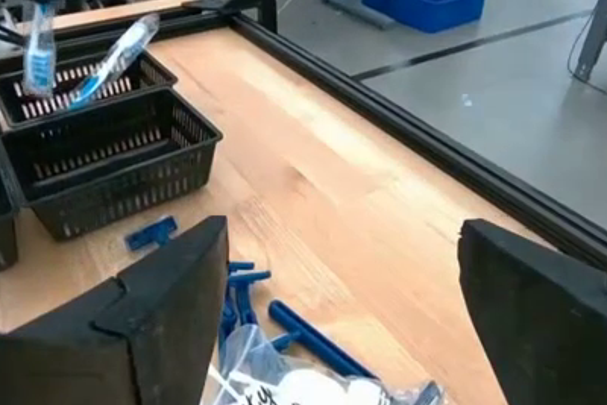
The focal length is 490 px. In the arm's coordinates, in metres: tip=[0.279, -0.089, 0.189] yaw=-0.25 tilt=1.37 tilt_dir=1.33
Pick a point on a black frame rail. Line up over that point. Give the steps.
Black frame rail: at (408, 122)
Where the gripper would land: below the picture
Offset right in the picture ~ 0.100 m
Offset up in the picture ~ 0.349 m
Picture right, in the arm's axes = (cos(yaw), sin(yaw)) = (cos(-0.25), sin(-0.25)) = (0.969, -0.247)
Picture up, in the arm's axes = (-sin(yaw), cos(yaw)) = (0.247, 0.969)
Move = offset right * picture right + offset up * picture up = 0.100 * (0.969, -0.247) + 0.349 * (0.247, 0.969) = (0.183, 0.313) m
Goal = tip + move = (0.279, -0.089) + (0.183, 0.313) = (0.462, 0.224) m
Distance to move = sqrt(0.183**2 + 0.313**2) = 0.363 m
Lined up already (within 0.02 m)? 0.363 >= 0.02, so no
